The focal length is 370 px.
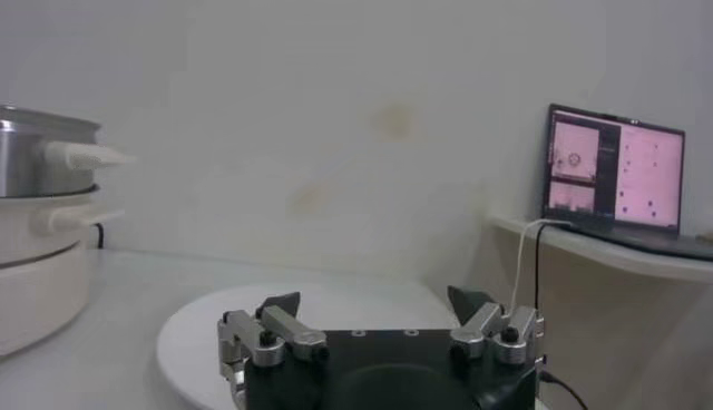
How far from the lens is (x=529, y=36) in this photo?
30.66 inches

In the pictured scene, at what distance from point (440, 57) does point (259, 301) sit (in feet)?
1.919

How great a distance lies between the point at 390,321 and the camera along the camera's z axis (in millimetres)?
530

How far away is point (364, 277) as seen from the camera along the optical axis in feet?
2.453

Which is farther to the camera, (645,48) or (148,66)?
(645,48)

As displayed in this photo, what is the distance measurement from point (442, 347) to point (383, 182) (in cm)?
60.6

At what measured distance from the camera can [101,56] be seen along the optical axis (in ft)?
2.147

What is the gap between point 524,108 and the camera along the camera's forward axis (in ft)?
2.609

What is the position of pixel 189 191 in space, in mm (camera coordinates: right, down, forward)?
(-316, -39, 681)

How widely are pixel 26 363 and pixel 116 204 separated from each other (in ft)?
1.284

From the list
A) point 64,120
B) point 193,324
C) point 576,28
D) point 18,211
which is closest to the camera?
point 18,211

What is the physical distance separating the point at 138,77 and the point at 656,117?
1131 mm

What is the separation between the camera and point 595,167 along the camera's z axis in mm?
813

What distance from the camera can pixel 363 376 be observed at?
0.135 metres

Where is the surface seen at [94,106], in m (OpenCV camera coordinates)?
(-0.480, -0.191, 0.657)

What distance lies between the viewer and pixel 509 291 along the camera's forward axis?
32.96 inches

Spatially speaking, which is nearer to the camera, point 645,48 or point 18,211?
point 18,211

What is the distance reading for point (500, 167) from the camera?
2.622ft

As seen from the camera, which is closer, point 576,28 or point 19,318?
point 19,318

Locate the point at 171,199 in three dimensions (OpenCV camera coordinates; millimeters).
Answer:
(-349, -22, 677)

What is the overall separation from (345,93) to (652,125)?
73.4 centimetres

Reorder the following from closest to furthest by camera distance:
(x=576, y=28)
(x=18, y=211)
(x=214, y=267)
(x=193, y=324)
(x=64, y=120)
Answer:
(x=18, y=211)
(x=64, y=120)
(x=193, y=324)
(x=214, y=267)
(x=576, y=28)

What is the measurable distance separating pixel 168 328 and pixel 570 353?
34.78 inches
